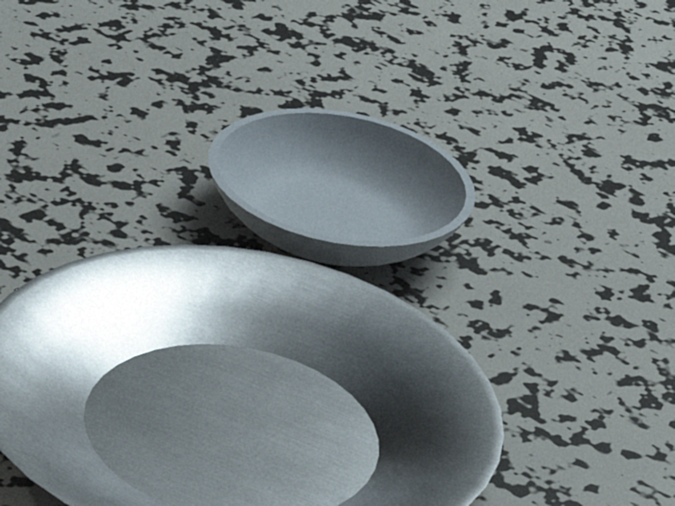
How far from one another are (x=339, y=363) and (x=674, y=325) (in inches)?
4.83

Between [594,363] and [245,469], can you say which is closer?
[245,469]

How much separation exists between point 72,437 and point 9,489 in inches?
0.91

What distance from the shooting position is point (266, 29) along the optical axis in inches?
34.35

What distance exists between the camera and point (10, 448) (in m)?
0.60

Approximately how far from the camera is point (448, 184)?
2.495 ft

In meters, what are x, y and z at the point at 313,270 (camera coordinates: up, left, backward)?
(-0.005, 0.007, -0.698)

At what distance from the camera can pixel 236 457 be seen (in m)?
0.64

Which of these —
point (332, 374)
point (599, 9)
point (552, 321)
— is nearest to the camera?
point (332, 374)

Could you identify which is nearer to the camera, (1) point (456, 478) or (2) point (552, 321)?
(1) point (456, 478)

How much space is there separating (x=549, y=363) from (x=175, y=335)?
0.12 metres

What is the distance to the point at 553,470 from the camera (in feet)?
2.17

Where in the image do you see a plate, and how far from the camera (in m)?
(237,386), 0.664 m

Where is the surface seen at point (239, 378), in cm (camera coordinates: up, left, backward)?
(-3.6, 2.8, -66.8)

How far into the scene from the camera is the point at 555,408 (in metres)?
0.69

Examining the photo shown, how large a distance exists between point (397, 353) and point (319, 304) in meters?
0.03

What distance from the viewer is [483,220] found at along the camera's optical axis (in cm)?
77.6

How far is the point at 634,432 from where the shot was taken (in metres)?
0.68
